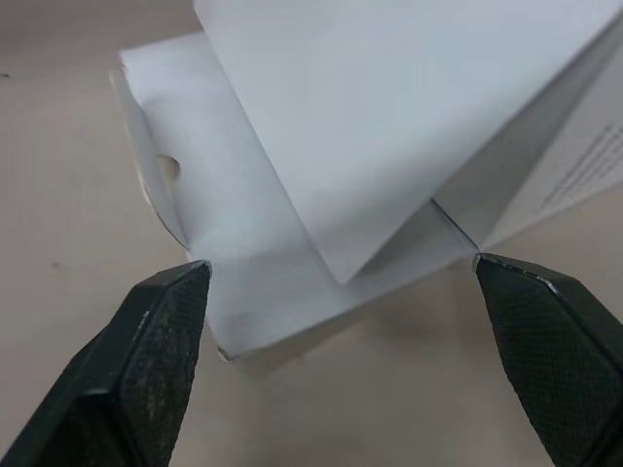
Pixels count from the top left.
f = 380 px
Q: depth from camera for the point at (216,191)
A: roughly 0.148 m
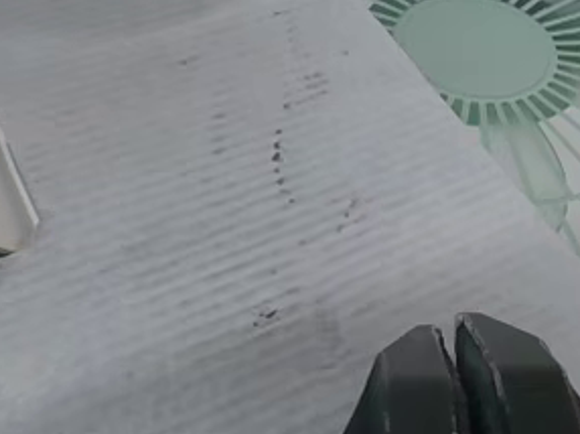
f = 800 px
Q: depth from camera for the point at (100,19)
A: roughly 0.142 m
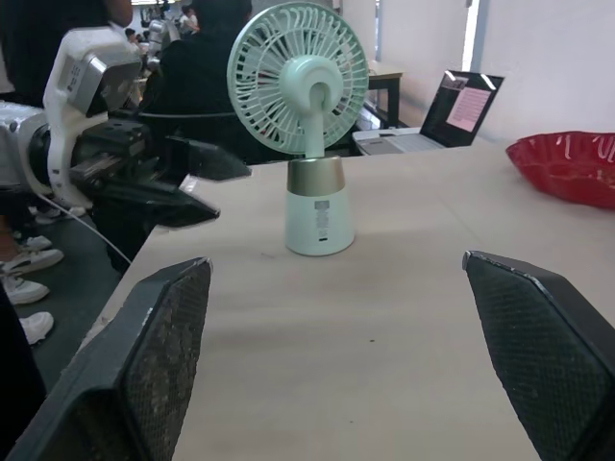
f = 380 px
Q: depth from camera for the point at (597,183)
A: roughly 0.480 m
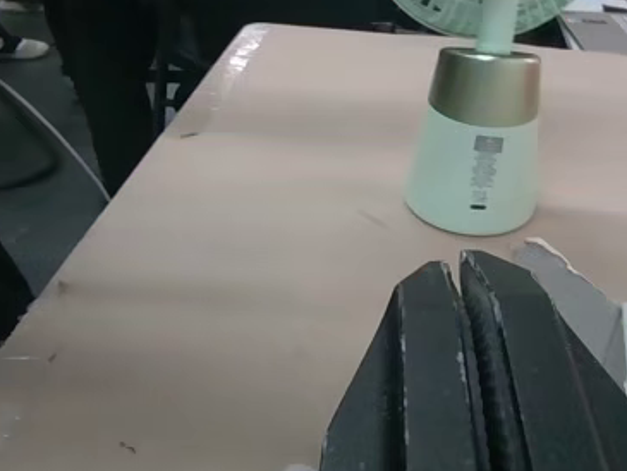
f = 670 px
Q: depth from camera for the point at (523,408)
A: roughly 0.062 m
